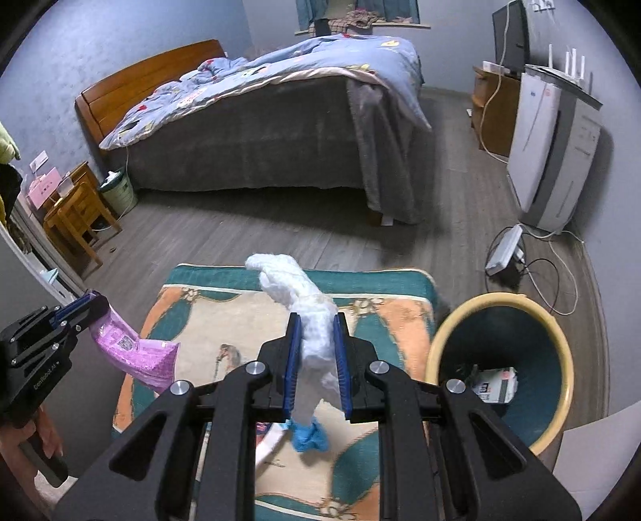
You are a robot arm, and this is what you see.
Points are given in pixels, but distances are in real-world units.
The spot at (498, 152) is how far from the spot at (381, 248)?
109.4 centimeters
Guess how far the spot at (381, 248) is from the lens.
74.4 centimeters
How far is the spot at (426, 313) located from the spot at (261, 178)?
73.4 centimeters
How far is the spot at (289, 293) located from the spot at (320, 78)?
64.4 centimeters
